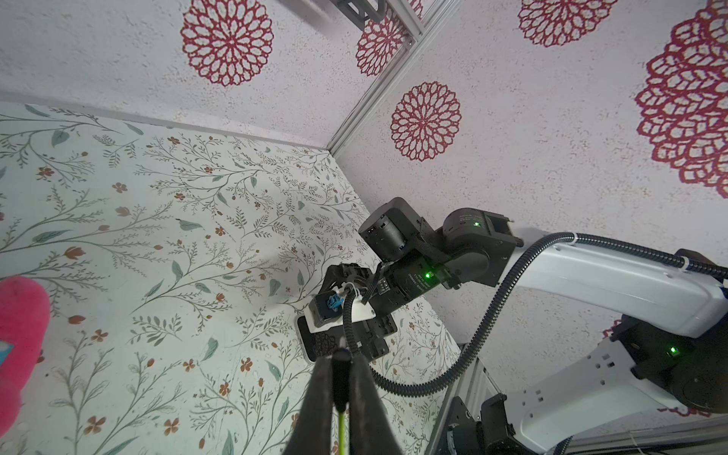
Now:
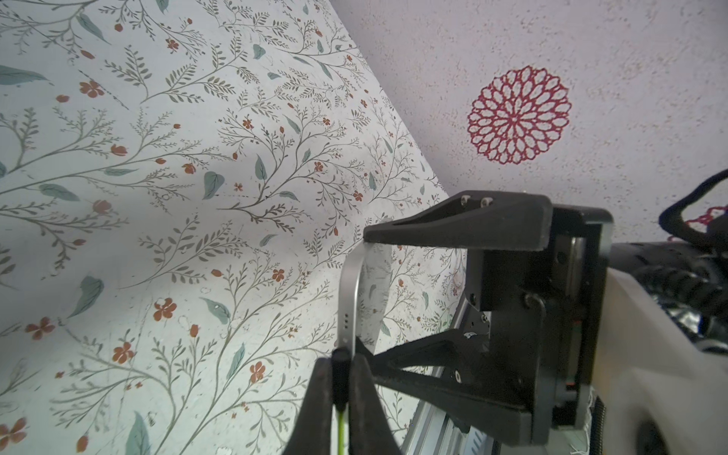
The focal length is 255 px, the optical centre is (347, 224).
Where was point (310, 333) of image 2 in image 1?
hidden
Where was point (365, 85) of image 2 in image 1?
hidden
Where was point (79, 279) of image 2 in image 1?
[207, 338]
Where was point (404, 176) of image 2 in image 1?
hidden
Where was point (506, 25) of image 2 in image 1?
[452, 196]
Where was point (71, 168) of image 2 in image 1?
[208, 274]
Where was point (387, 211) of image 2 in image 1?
hidden
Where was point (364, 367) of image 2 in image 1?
on the gripper
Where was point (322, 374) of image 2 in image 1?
on the gripper
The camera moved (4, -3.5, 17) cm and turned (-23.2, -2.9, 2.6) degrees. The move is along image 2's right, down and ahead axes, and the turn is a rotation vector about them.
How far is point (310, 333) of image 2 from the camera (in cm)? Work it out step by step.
In image 1: hidden, so can't triangulate
Depth ≈ 27.0 cm
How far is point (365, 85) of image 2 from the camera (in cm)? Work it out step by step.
In image 1: hidden, so can't triangulate
Depth ≈ 50.0 cm
